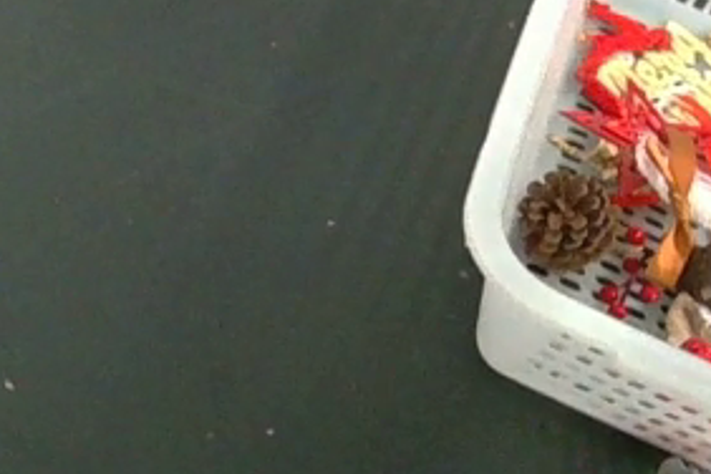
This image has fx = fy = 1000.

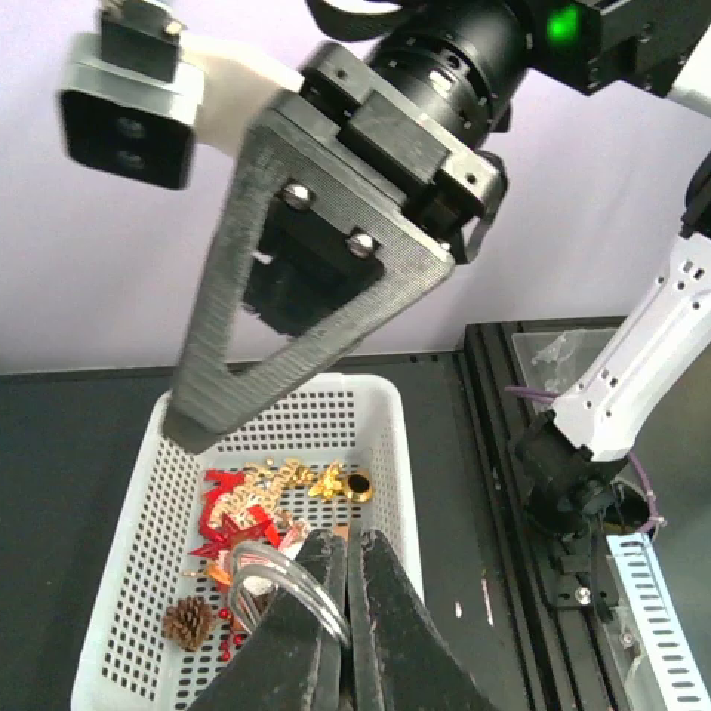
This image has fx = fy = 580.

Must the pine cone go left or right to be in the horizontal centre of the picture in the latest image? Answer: right
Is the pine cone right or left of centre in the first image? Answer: right
